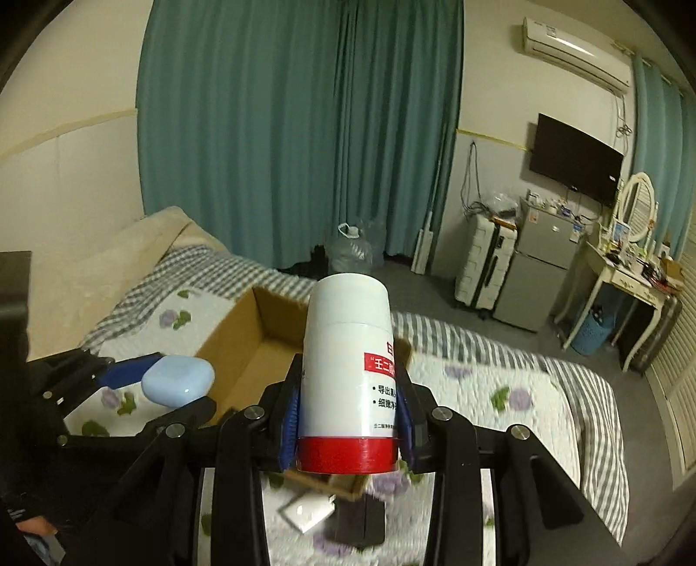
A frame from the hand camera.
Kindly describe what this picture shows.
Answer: The picture shows a bedroom with teal curtains, a floral and checked bed covering, an open cardboard box, and black gripper arms, one of which holds a white and red container in the foreground.
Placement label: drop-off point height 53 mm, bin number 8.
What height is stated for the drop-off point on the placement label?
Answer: 53 mm
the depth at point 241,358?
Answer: Close to 36 centimetres.
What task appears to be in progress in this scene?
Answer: Picking up and moving small items
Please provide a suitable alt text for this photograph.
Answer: A black gripper holds a white and red container above a bed in a furnished room.
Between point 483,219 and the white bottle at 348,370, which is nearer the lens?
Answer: The white bottle at 348,370 is nearer.
